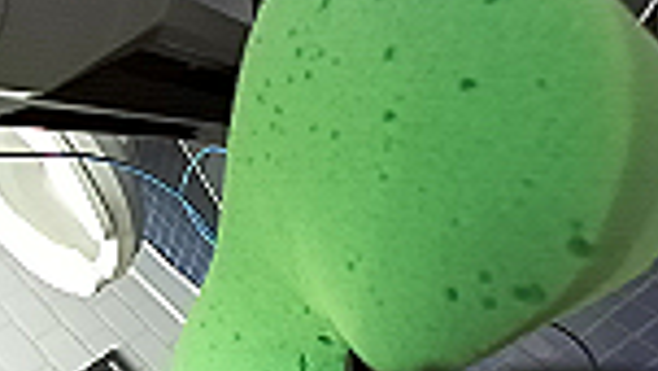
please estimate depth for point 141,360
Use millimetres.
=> 1052mm
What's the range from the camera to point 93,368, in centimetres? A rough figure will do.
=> 100cm
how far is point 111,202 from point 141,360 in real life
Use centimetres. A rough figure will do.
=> 64cm
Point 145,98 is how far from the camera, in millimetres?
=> 220mm
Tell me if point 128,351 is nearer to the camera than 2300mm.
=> yes
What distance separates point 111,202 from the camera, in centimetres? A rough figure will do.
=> 64cm
